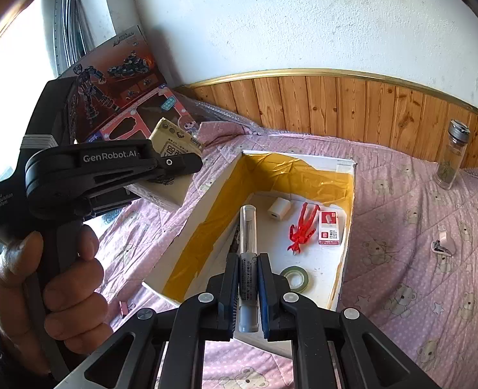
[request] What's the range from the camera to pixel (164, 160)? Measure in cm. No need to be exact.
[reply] 14 cm
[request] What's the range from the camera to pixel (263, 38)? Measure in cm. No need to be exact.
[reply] 47 cm
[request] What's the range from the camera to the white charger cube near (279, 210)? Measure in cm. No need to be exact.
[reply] 39 cm
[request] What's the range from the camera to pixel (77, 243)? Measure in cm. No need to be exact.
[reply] 9 cm
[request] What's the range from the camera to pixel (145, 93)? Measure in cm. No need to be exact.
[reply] 66 cm
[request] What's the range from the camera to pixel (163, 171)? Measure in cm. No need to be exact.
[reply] 14 cm
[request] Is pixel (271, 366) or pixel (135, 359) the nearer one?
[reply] pixel (135, 359)
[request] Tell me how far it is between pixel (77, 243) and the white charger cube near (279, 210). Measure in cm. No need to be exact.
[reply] 35 cm
